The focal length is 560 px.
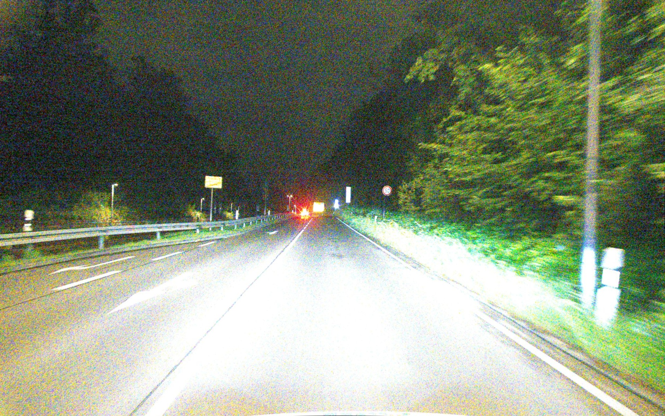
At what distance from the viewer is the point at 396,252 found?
19.7m

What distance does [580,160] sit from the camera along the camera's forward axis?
1129 centimetres

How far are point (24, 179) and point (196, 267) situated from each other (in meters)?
39.8

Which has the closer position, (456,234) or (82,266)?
(82,266)

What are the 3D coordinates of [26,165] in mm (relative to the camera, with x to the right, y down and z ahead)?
(-28516, -3443, 51224)

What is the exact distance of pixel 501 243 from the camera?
1203 centimetres

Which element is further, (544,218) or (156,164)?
(156,164)

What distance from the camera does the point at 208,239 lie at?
1065 inches

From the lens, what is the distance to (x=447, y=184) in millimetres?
17697

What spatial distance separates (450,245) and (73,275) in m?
9.48

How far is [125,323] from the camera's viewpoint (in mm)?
7367

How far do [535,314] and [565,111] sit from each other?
18.2 feet

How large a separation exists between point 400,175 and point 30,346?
2824 cm

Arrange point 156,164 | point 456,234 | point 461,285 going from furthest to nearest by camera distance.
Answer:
1. point 156,164
2. point 456,234
3. point 461,285

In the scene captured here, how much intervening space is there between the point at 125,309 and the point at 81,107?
56.1 metres

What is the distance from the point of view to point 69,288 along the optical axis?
35.0 feet

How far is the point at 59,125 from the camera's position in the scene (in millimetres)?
58701

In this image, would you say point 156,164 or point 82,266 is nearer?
point 82,266

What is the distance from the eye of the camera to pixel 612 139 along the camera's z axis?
9.62 meters

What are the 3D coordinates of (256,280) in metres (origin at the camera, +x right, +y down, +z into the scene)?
(-1.71, 1.53, 11.78)

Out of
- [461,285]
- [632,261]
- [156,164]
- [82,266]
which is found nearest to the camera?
[632,261]

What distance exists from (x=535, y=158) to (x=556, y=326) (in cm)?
552

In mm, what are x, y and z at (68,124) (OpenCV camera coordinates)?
(-28708, -8078, 59615)
